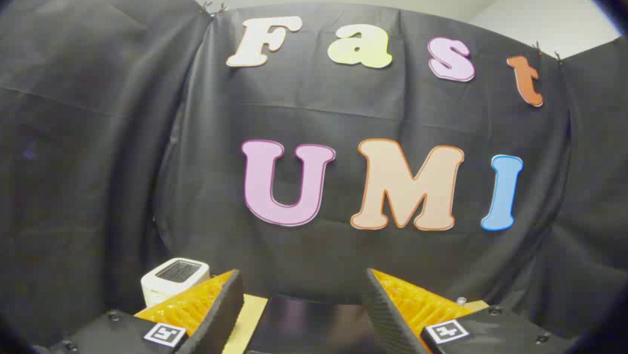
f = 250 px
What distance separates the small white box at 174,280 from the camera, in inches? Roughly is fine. 19 in
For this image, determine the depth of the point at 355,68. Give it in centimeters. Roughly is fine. 75 cm
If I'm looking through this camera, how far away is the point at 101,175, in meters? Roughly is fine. 0.55 m
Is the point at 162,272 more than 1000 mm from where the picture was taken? nope
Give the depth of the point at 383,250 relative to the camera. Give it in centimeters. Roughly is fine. 72 cm
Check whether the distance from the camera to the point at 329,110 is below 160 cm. yep
